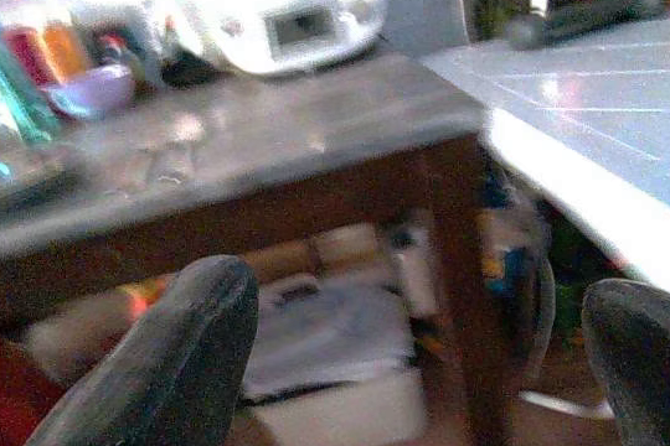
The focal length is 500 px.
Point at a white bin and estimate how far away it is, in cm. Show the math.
Location: (339, 397)
Edge pixels: (273, 439), (425, 401)
Size in pixels = √((425 - 273)² + (439 - 401)²) = 157 px
True size ≈ 31.3 cm
Distance from the camera = focal length × true size / size in pixels = 500 × 31.3 / 157 = 99.7 cm
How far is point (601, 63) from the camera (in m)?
0.546
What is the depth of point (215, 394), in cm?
7.9
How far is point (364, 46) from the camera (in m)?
0.789
